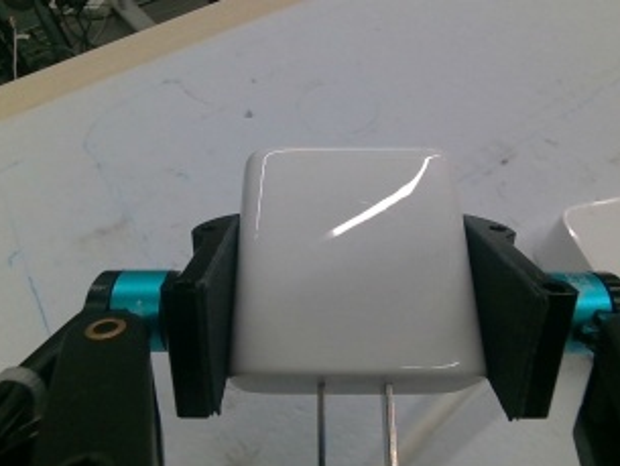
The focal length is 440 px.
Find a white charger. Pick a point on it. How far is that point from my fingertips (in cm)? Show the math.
Where the fingertips would meet: at (348, 252), depth ≈ 11.2 cm
White charger: at (354, 306), depth ≈ 7.7 cm
Ahead = object depth - fingertip depth = 7.7 - 11.2 = -3.5 cm
Right of the fingertips ≈ -0.2 cm
Down from the fingertips ≈ 0.9 cm
Distance = √(ahead² + right² + down²) = √((-3.5)² + (-0.2)² + 0.9²) = 3.6 cm
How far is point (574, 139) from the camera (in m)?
0.245
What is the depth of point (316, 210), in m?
0.084
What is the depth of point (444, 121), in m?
0.259
